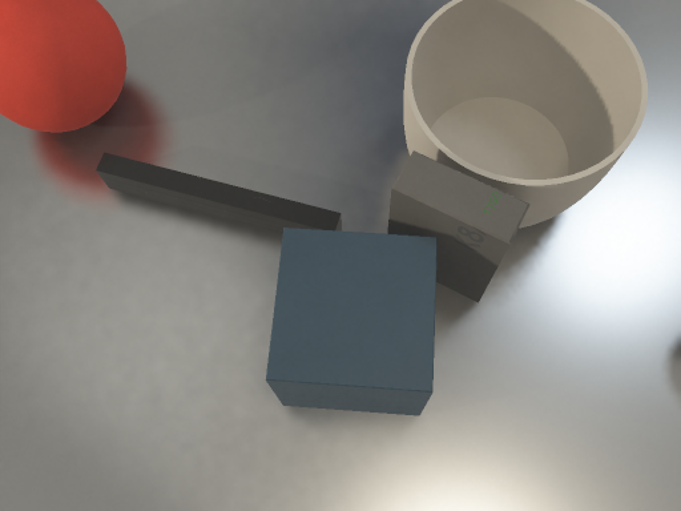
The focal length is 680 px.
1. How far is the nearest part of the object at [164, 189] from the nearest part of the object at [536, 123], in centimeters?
4
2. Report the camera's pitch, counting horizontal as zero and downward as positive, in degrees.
69
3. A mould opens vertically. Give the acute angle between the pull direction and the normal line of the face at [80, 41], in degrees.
50
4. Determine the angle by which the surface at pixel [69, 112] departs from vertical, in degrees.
1
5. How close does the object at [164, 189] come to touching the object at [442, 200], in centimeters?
2
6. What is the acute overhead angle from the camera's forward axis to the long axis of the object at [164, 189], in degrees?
69
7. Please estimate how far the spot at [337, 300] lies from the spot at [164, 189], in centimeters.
11
